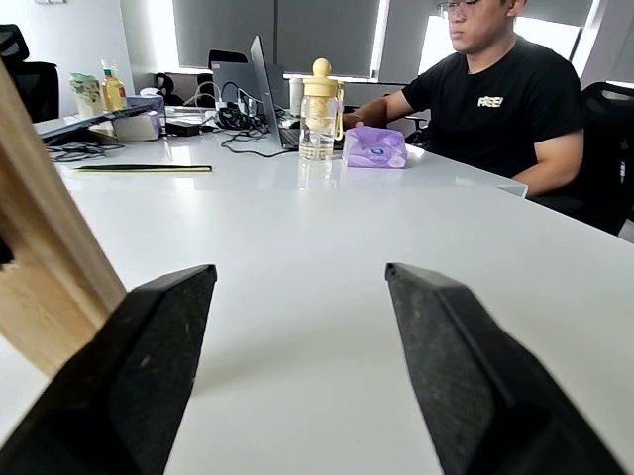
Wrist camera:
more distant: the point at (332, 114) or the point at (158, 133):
the point at (158, 133)
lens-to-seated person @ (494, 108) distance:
81.3 cm
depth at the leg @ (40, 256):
8.1 cm
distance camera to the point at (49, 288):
8.9 cm
